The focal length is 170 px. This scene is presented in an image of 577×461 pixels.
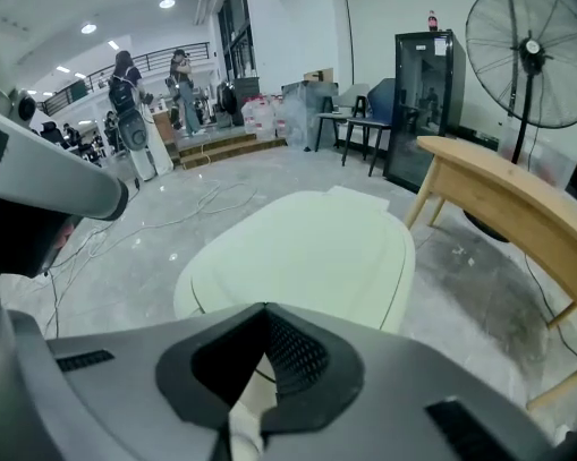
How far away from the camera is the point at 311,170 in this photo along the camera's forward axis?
1.46 m

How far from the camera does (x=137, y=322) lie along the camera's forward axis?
45.4 centimetres

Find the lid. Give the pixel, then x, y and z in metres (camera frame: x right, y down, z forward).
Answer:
(307, 253), at (0.018, 0.021, 0.157)

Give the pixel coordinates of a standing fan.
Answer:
[534,49]

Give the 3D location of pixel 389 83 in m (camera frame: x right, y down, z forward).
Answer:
(0.937, -1.281, 1.122)

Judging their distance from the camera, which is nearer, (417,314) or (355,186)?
(417,314)

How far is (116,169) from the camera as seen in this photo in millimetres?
1666

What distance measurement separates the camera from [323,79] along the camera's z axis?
1.75 m

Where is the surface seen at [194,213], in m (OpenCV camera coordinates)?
(-0.607, -0.107, 1.000)

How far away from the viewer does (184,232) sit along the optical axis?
0.85 metres

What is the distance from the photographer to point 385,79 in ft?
3.75

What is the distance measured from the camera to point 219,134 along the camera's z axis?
7.534ft

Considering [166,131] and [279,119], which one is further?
[279,119]

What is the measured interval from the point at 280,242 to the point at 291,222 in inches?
1.24

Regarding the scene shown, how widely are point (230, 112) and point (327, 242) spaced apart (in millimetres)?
3254

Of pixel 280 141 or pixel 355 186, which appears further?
pixel 280 141

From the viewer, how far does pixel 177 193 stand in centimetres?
126.7

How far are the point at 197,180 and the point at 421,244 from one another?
1.76 m

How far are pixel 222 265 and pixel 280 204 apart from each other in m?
0.11
